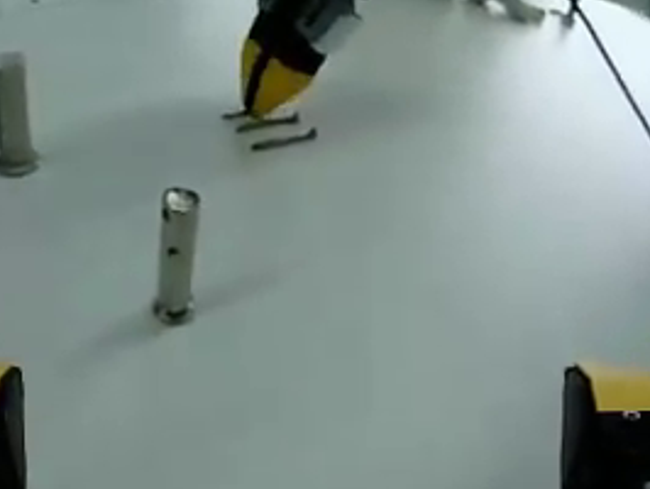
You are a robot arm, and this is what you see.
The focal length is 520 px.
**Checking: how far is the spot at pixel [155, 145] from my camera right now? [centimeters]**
It's 29.5 cm away.

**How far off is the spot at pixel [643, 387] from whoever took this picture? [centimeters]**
Roughly 9.7 cm from the viewpoint.

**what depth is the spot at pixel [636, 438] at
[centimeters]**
Roughly 8.0 cm from the viewpoint.

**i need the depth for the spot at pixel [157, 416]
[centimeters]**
Close to 17.8 cm.

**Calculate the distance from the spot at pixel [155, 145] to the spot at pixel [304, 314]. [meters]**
Around 0.143 m, point to point.

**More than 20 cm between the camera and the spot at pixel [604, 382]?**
no

